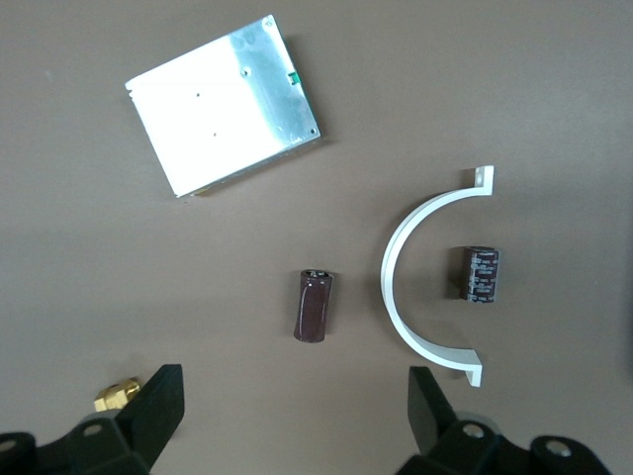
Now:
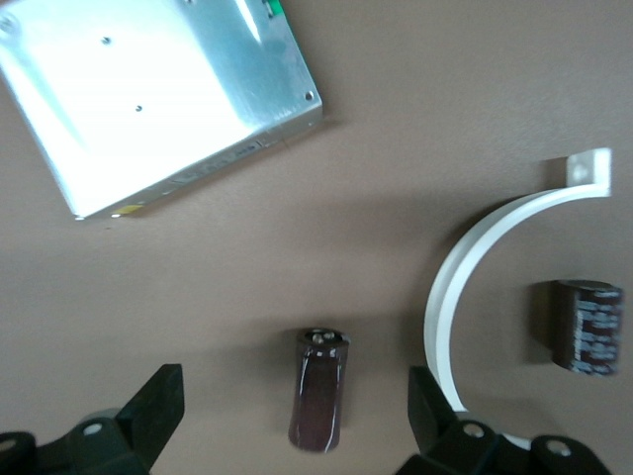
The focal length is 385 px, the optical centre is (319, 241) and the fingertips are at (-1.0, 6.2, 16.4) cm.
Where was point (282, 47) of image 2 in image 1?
[298, 102]
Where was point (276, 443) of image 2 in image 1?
[286, 341]
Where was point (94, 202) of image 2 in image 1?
[185, 188]
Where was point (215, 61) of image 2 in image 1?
[260, 108]
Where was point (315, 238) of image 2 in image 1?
[314, 214]
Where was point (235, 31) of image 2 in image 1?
[272, 92]
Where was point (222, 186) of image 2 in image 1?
[257, 179]
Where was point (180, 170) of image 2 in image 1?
[235, 171]
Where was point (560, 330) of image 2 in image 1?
[464, 276]
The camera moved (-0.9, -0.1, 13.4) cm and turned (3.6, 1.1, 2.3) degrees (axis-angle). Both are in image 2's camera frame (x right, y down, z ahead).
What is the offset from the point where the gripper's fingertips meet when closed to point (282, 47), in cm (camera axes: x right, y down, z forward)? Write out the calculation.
Match in image 1: (298, 102)
Lens distortion: small
With the camera's turn undone = (298, 102) rotated by (-3.6, -1.1, -2.3) degrees = (286, 130)
Parallax in y = 130 − 47 = 83 px
Pixels from centre = 130 − 241 = -111 px
Depth = (focal length × move down − pixels from centre × move ahead) ÷ parallax = (385 × (-0.1) − (-111) × 13.4) ÷ 83 = (-38.5 − (-1487.4)) ÷ 83 = 1448.9 ÷ 83 = 17.5 cm
Right of the camera = (x − centre x) × depth ÷ focal length = (282 − 319) × 17.5 ÷ 385 = -1.7 cm
Down from the camera = (y − centre y) × depth ÷ focal length = (47 − 241) × 17.5 ÷ 385 = -8.8 cm
From the fingertips = (right, down, depth) − fingertips = (-1.7, -8.8, 17.5) − (-1.0, 6.2, 16.4) = (-0.7, -15.0, 1.1) cm
If I closed now, would that point be between the fingertips? no
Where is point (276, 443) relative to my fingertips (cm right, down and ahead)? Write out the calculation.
Match in image 1: (286, 341)
Lens distortion: small
With the camera's turn undone = (286, 341) rotated by (-3.6, -1.1, -2.3) degrees = (282, 369)
Parallax in y = 369 − 443 = -74 px
Pixels from centre = 369 − 241 = 128 px
Depth = (focal length × move down − pixels from centre × move ahead) ÷ parallax = (385 × (-0.1) − 128 × 13.4) ÷ (-74) = (-38.5 − 1715.2) ÷ (-74) = -1753.7 ÷ (-74) = 23.7 cm
Right of the camera = (x − centre x) × depth ÷ focal length = (276 − 319) × 23.7 ÷ 385 = -2.6 cm
Down from the camera = (y − centre y) × depth ÷ focal length = (443 − 241) × 23.7 ÷ 385 = 12.4 cm
From the fingertips = (right, down, depth) − fingertips = (-2.6, 12.4, 23.7) − (-1.0, 6.2, 16.4) = (-1.6, 6.2, 7.3) cm
If I closed now, would that point be between the fingertips? no
